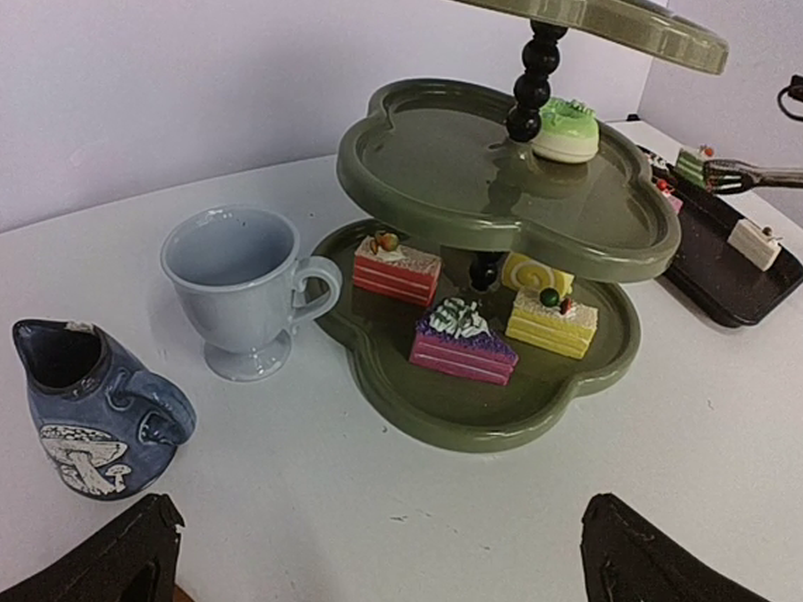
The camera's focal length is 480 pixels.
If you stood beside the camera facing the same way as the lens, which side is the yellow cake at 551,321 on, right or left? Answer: right
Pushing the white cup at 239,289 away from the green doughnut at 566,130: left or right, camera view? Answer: left
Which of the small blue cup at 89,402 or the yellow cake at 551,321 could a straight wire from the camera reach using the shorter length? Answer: the small blue cup
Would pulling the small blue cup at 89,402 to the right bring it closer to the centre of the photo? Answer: yes
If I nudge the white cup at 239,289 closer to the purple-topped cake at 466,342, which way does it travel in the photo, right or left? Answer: right
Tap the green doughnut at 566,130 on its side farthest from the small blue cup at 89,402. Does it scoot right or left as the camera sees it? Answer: left
